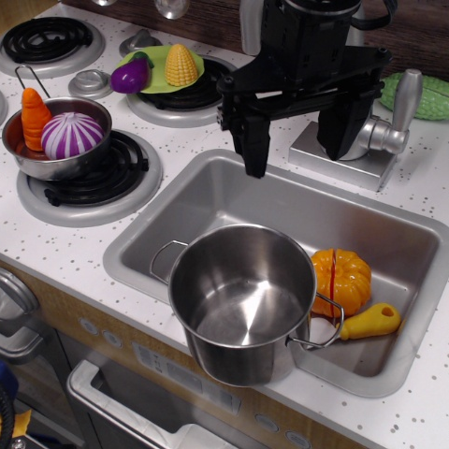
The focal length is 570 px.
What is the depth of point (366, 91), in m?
0.32
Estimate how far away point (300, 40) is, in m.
0.28
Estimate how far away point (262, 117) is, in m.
0.31
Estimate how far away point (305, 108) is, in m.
0.32
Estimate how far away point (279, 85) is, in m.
0.30
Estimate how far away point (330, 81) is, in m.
0.30
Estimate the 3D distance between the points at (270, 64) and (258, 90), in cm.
2.3
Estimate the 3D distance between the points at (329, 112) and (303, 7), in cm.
9.9
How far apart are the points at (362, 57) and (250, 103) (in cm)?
6.9
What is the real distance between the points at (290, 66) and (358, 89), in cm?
5.1
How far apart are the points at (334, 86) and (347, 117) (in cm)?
2.0
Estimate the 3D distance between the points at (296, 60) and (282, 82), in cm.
1.7
